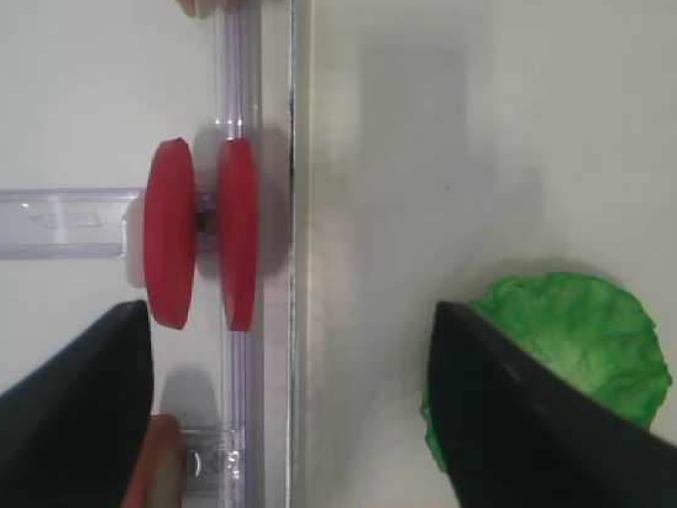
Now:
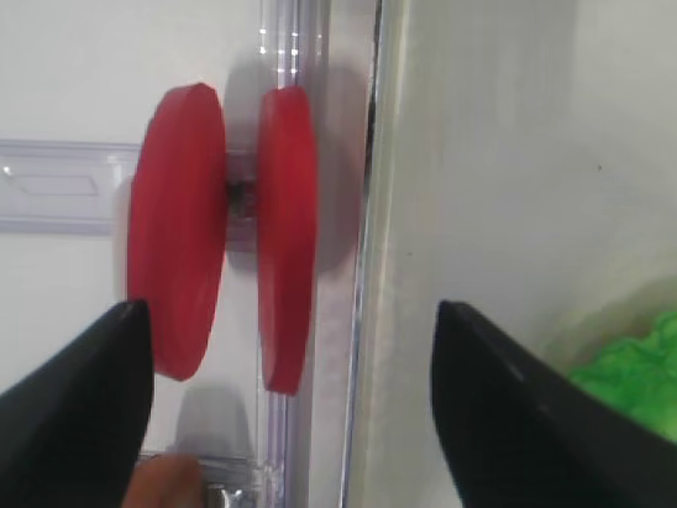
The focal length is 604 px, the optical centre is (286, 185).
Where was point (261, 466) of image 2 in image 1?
[226, 430]
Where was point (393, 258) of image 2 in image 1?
[315, 259]
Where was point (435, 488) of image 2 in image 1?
[358, 435]
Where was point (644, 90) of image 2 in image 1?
[465, 136]
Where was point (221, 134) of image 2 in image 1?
[192, 175]
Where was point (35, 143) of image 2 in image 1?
[54, 191]
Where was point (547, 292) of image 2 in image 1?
[421, 276]
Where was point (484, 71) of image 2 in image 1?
[364, 127]
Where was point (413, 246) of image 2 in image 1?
[327, 250]
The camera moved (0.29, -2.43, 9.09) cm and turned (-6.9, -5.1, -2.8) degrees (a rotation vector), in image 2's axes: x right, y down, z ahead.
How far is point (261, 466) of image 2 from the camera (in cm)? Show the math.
Match in image 1: (226, 430)
Lens distortion: small
Without the rotation = (226, 430) rotated by (6.9, 5.1, 2.8) degrees = (272, 346)
Parallax in y = 346 − 466 = -120 px
Pixels from centre = 346 − 185 = 161 px
Depth = (focal length × move down − pixels from centre × move ahead) / parallax = (604 × (-2.43) − 161 × 9.09) / (-120) = (-1467.72 − 1463.49) / (-120) = -2931.21 / (-120) = 24.4 cm
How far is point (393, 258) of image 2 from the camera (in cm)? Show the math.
Match in image 1: (315, 259)
Lens distortion: small
Without the rotation = (315, 259) rotated by (6.9, 5.1, 2.8) degrees = (367, 189)
Parallax in y = 189 − 258 = -69 px
Pixels from centre = 189 − 185 = 4 px
Depth = (focal length × move down − pixels from centre × move ahead) / parallax = (604 × (-2.43) − 4 × 9.09) / (-69) = (-1467.72 − 36.36) / (-69) = -1504.08 / (-69) = 21.8 cm
